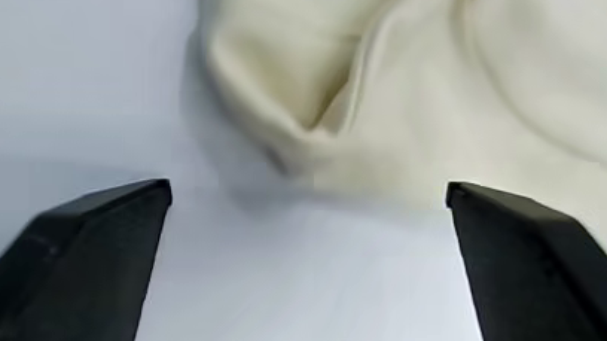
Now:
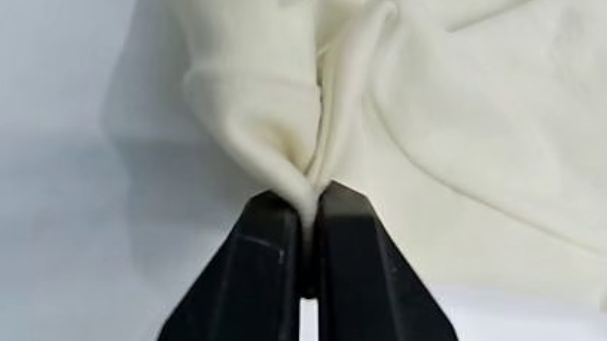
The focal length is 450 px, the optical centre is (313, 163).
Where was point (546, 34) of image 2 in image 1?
out of view
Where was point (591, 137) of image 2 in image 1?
out of view
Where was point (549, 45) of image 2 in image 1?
out of view
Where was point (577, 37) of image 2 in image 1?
out of view
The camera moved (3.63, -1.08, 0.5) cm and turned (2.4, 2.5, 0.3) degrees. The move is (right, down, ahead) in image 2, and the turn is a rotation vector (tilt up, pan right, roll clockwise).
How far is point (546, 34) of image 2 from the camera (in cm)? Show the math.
Same point in image 1: out of view, so can't triangulate
Estimated depth ≈ 17.3 cm
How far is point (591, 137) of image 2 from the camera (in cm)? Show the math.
Same point in image 1: out of view, so can't triangulate
Estimated depth ≈ 17.4 cm
